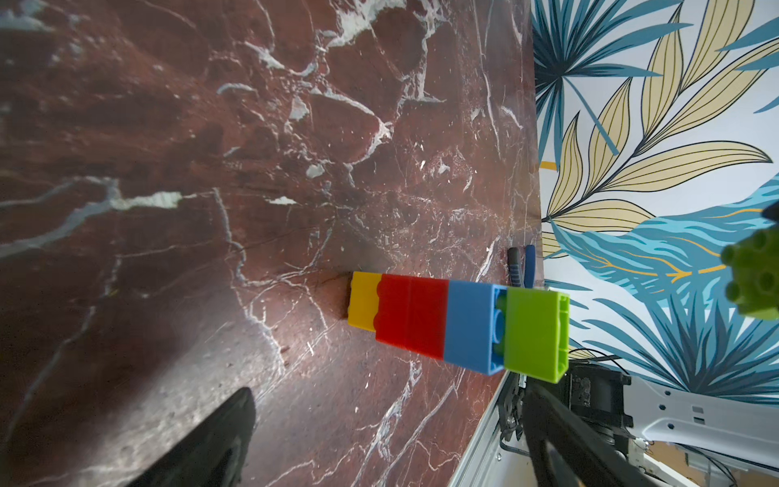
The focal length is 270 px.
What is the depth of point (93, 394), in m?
0.092
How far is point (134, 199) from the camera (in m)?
0.101
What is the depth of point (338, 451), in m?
0.174
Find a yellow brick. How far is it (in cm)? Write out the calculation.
Location: (364, 301)
Opposite edges: (360, 328), (367, 273)
Size in pixels = sqrt((367 - 360)^2 + (328 - 273)^2) = 55 px
True size ≈ 3.2 cm
Depth = focal length * true size / size in pixels = 270 * 3.2 / 55 = 15.7 cm
